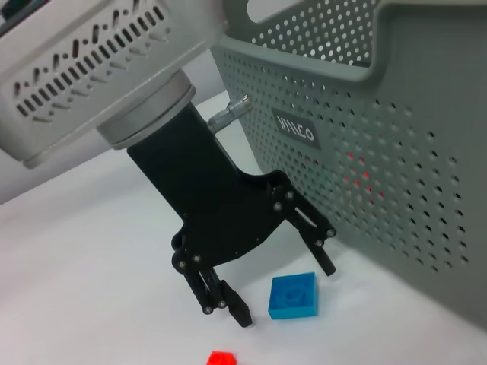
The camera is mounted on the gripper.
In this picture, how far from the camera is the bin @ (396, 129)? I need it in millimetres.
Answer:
218 mm
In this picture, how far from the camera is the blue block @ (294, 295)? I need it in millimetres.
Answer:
317 mm
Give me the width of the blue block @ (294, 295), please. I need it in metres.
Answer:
0.033 m
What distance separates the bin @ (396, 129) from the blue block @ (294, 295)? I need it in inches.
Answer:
5.8 in
